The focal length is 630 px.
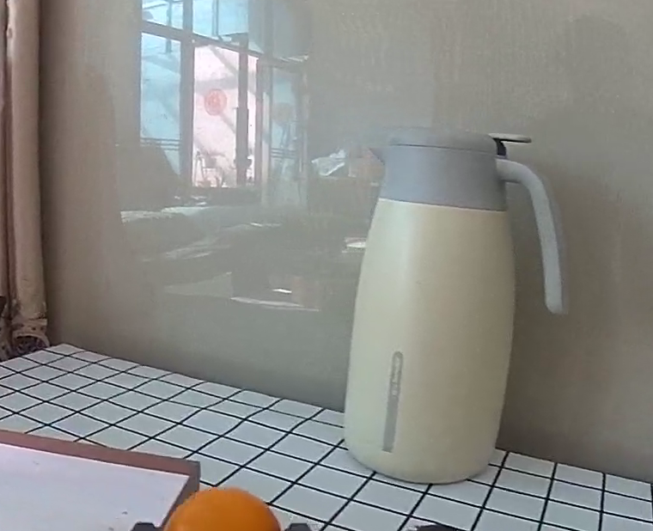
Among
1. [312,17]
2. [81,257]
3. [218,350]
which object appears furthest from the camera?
[81,257]

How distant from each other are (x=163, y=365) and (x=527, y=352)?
42.7 cm

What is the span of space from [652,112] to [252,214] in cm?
41.8

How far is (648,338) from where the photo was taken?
52.1 cm

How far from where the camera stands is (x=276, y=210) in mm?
672

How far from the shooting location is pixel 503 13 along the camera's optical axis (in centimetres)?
55.1

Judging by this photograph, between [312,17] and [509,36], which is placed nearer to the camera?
[509,36]

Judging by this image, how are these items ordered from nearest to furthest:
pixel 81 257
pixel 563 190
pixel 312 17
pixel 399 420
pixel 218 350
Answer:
pixel 399 420 < pixel 563 190 < pixel 312 17 < pixel 218 350 < pixel 81 257

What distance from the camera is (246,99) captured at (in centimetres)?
67.3

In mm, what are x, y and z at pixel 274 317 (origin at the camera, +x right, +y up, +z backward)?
(-55, -55, -683)

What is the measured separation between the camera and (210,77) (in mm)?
689

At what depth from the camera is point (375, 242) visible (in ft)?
1.635

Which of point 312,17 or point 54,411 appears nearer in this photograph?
point 54,411

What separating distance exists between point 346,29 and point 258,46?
10.1 centimetres

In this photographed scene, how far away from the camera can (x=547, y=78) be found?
0.542 meters

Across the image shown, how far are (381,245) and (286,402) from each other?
0.226 meters

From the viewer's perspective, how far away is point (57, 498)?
0.396m

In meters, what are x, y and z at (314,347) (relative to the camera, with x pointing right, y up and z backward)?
(-0.012, -0.085, -0.665)

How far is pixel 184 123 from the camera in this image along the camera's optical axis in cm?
71.1

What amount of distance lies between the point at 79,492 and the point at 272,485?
0.146 meters

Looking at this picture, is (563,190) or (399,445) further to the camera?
(563,190)

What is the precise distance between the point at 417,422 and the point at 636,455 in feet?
0.770

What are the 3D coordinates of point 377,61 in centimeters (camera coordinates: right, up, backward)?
(5.4, 20.1, -60.9)
